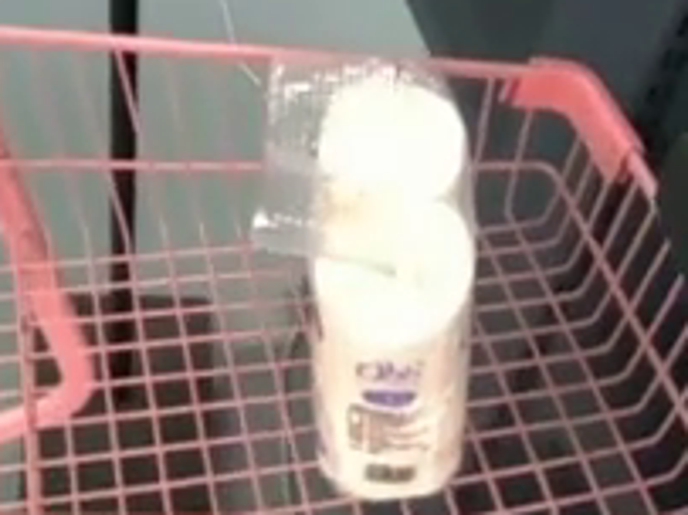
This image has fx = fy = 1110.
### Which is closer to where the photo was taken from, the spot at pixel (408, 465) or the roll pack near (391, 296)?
The roll pack near (391, 296) is closest.

